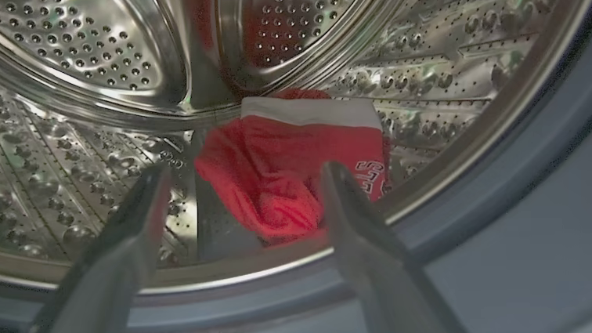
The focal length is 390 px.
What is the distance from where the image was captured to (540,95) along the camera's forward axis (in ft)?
0.544

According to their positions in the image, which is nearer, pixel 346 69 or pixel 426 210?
pixel 426 210

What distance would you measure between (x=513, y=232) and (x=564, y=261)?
0.071 ft

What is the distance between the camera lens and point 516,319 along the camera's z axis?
0.536ft

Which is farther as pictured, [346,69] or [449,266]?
[346,69]

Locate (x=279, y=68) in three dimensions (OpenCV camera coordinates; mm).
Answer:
(-22, -124, 487)

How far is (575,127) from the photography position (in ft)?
0.495

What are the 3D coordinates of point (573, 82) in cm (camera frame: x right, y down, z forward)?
(10.2, -3.1, 15.1)

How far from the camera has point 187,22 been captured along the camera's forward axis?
1.372 feet

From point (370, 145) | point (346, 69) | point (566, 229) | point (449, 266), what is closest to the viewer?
point (566, 229)

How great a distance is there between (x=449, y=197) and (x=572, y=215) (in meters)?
0.055

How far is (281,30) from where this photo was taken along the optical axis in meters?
0.458

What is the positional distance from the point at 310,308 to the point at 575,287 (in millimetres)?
120

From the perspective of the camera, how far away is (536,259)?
16.0 centimetres

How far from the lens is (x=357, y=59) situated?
44.1cm

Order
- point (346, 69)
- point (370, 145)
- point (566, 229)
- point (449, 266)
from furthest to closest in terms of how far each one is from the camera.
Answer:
point (346, 69), point (370, 145), point (449, 266), point (566, 229)

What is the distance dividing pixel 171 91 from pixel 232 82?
0.077 meters

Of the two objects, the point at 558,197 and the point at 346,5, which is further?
the point at 346,5

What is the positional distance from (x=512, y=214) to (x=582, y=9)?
3.23 inches

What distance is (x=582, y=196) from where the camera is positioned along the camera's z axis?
0.483 ft

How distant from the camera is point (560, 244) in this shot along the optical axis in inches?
6.03

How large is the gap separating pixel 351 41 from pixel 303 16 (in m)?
0.064

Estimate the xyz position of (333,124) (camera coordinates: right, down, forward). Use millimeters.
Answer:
(36, -40, 381)
